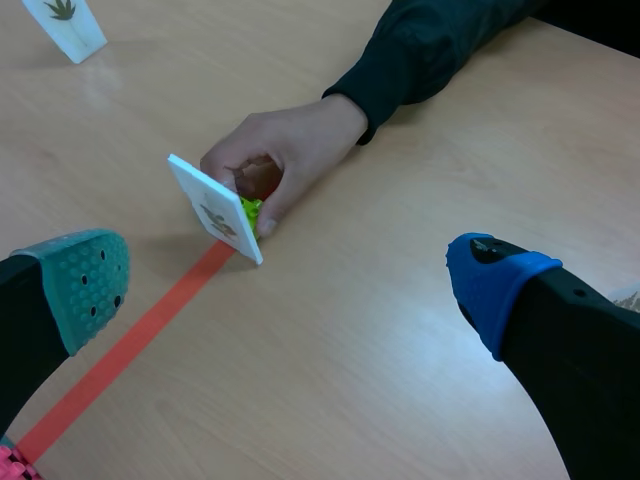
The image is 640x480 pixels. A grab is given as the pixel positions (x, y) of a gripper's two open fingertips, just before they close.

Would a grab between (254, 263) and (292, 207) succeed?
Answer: No

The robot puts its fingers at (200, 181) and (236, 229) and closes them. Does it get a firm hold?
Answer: No

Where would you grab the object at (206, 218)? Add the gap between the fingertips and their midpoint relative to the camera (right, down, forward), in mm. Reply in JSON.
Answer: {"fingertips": [[163, 191], [262, 215]], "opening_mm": 78, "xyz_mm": [-84, -26, 289]}

